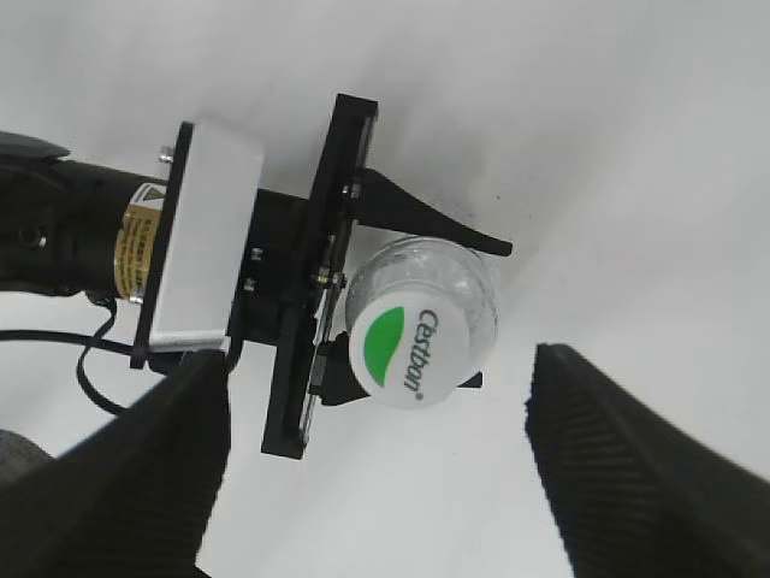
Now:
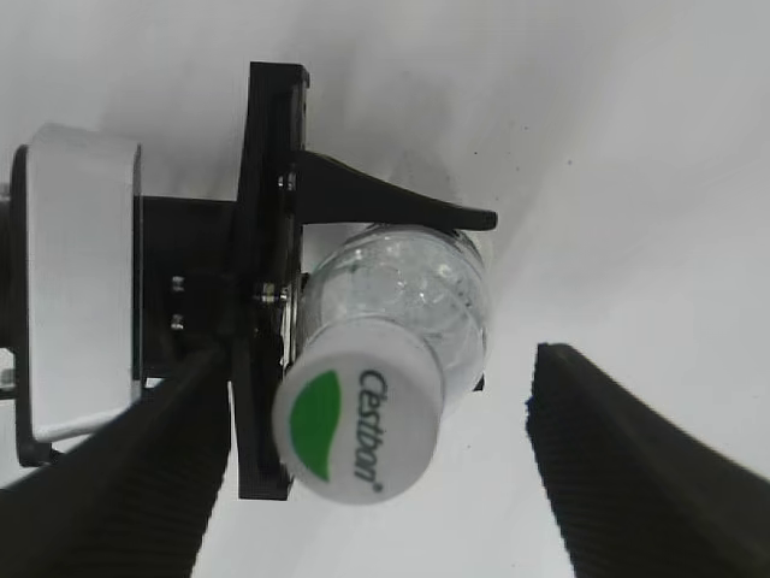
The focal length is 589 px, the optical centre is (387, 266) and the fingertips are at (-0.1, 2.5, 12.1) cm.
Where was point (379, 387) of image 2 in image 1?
[433, 323]
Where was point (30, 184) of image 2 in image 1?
[192, 150]
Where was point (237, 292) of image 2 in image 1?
[302, 268]
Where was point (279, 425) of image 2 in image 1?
[357, 341]
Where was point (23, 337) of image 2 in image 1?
[161, 261]
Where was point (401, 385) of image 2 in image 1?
[447, 324]
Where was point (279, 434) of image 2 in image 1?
[356, 347]
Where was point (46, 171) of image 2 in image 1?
[206, 142]
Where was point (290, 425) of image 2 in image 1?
[364, 342]
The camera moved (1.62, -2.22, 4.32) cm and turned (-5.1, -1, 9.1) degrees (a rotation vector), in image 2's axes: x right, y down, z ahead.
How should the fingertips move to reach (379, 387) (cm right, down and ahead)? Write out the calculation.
Same point in image 1: (433, 323)
Lens distortion: small
With the camera's turn undone = (433, 323) rotated by (5.1, 1, -9.1) degrees = (447, 262)
Disparity in y = 262 - 387 = -125 px
Pixels from centre = 262 - 266 = -4 px
Depth = (focal length * move down - pixels from centre * move ahead) / disparity = (589 * (-2.22) - (-4) * 4.32) / (-125) = (-1307.58 - (-17.28)) / (-125) = -1290.3 / (-125) = 10.3 cm
Right of the camera = (x - centre x) * depth / focal length = (379 - 387) * 10.3 / 589 = -0.1 cm
Down from the camera = (y - centre y) * depth / focal length = (387 - 266) * 10.3 / 589 = 2.1 cm
Offset = (right, down, depth) - fingertips = (-0.1, 2.1, 10.3) - (-0.1, 2.5, 12.1) = (0.0, -0.4, -1.8) cm
Would the fingertips close on that exact spot? maybe
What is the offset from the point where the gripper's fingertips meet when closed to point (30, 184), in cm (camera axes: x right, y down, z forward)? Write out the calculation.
Same point in image 1: (192, 150)
Lens distortion: small
With the camera's turn undone = (192, 150) rotated by (5.1, 1, -9.1) degrees = (179, 128)
Disparity in x = 179 - 30 = 149 px
Pixels from centre = 179 - 387 = -208 px
Depth = (focal length * move right - pixels from centre * move ahead) / disparity = (589 * 1.62 - (-208) * 4.32) / 149 = (954.18 - (-898.56)) / 149 = 1852.74 / 149 = 12.4 cm
Right of the camera = (x - centre x) * depth / focal length = (30 - 387) * 12.4 / 589 = -7.5 cm
Down from the camera = (y - centre y) * depth / focal length = (184 - 266) * 12.4 / 589 = -1.7 cm
Offset = (right, down, depth) - fingertips = (-7.5, -1.7, 12.4) - (-0.1, 2.5, 12.1) = (-7.4, -4.2, 0.3) cm
Would the fingertips close on that exact spot? no
